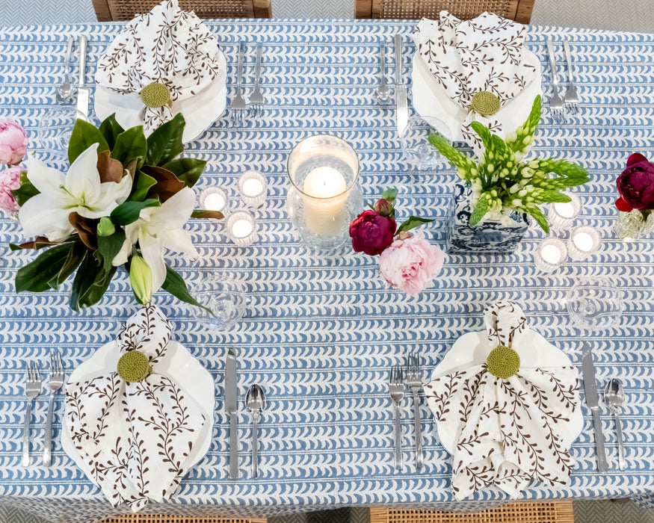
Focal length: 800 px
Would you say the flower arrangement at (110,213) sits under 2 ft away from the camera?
No.

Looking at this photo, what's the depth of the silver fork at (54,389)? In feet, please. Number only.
4.7

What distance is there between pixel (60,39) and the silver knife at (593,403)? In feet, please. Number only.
4.1

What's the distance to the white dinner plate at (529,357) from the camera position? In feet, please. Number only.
4.8

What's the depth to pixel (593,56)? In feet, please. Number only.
5.4

